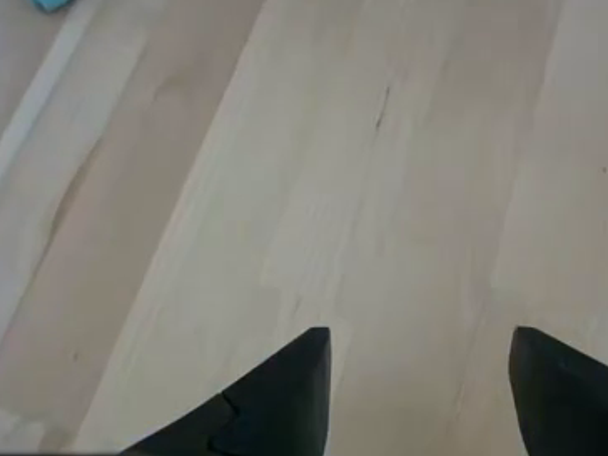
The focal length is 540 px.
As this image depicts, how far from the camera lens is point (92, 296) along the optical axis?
0.248m

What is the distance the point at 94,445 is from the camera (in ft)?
0.746

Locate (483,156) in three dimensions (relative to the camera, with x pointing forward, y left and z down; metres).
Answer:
(0.246, -0.083, -0.033)

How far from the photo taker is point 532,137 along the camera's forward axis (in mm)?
245

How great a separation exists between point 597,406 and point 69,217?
0.800 feet

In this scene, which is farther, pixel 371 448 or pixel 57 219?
pixel 57 219

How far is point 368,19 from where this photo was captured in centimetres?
27.6

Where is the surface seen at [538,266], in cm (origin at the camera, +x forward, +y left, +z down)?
(22.7, -10.3, 1.7)

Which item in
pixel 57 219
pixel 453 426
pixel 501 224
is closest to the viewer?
pixel 453 426

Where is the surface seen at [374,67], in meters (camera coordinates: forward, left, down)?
(0.267, -0.035, -0.078)

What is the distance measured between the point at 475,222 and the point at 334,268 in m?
0.066

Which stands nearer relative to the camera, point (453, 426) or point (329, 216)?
point (453, 426)

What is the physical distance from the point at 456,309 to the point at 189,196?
0.131m

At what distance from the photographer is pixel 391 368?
0.222 m

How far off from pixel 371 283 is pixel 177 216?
0.094 meters

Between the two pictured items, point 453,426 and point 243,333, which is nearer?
point 453,426

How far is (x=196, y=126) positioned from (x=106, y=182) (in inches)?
1.95

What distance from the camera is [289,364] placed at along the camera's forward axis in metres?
0.085

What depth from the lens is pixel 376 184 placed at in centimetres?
24.8

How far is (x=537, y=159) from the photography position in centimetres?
24.2

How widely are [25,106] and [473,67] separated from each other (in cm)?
21.9

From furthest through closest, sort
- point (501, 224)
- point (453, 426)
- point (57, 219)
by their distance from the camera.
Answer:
point (57, 219)
point (501, 224)
point (453, 426)

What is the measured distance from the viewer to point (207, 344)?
0.235 metres
